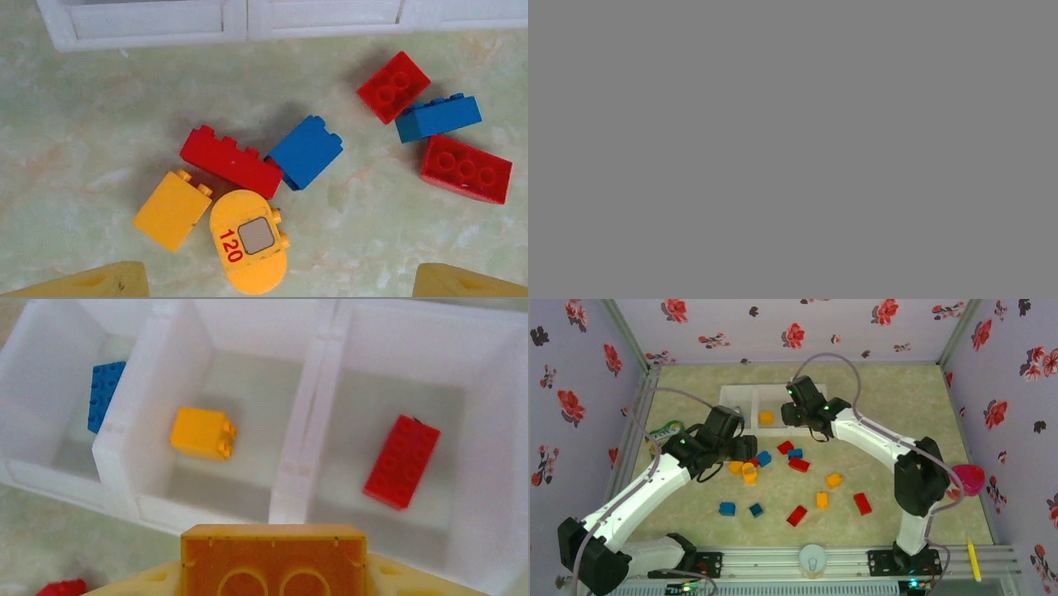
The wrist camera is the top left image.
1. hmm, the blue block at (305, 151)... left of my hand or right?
right
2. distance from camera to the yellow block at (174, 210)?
24 centimetres
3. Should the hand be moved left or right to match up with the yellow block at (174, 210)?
left
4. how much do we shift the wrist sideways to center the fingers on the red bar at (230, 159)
left 3 centimetres
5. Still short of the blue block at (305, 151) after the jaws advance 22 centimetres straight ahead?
no
